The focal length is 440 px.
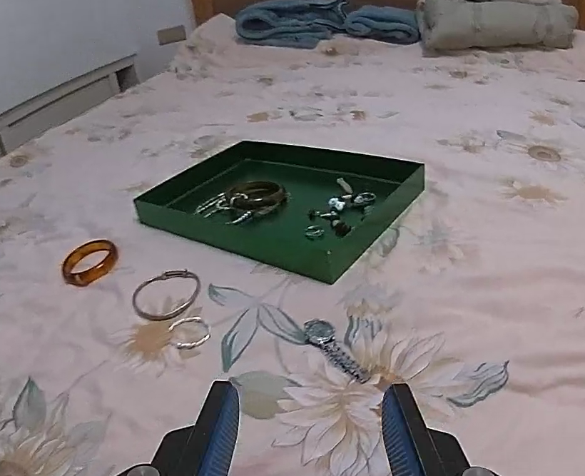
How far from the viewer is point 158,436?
0.899 feet

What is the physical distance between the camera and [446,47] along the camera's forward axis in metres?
1.267

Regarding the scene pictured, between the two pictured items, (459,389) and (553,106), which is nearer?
(459,389)

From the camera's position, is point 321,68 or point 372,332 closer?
point 372,332

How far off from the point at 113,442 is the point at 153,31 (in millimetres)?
2329

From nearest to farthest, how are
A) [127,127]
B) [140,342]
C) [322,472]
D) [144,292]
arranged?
[322,472], [140,342], [144,292], [127,127]

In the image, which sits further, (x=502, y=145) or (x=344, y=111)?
(x=344, y=111)

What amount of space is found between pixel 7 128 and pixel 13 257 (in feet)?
4.326

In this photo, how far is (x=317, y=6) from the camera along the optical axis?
4.874 feet

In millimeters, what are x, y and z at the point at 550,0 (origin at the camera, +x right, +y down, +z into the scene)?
(877, -857, 1180)

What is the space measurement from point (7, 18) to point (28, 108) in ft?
1.373

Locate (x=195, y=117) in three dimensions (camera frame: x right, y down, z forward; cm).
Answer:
(-23.4, -29.2, 101.5)

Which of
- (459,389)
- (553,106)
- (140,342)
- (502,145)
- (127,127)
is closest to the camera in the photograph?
(459,389)

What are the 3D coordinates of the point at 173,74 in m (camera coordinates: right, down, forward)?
(-0.452, -0.623, 1.546)

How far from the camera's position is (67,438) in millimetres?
278

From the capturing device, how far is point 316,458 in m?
0.244

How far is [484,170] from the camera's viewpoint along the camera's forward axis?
543 millimetres

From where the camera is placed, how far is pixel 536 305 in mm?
319

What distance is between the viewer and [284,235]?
48.1 centimetres

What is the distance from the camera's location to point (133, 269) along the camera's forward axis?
466mm

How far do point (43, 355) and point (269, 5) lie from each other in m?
1.550

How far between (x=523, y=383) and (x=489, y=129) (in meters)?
0.541

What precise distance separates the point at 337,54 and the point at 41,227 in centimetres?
119.5
